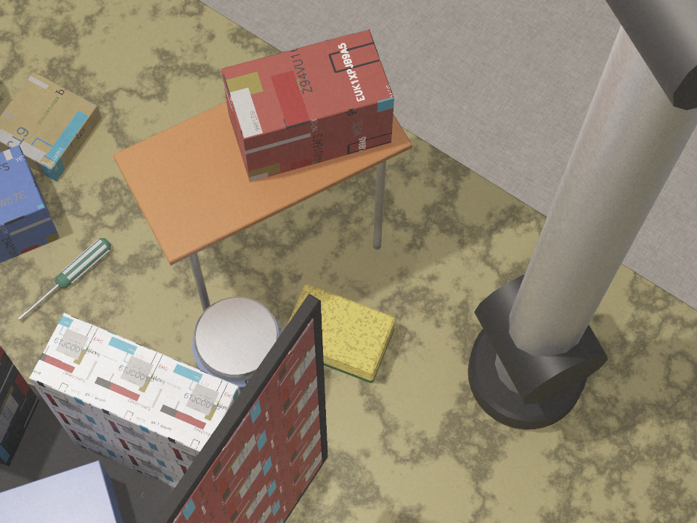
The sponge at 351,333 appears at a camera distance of 4 feet.
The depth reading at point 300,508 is 4 feet.
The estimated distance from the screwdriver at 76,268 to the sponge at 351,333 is 1 foot.
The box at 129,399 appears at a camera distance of 4 feet.
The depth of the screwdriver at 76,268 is 4 feet.
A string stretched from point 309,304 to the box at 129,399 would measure 1 foot.
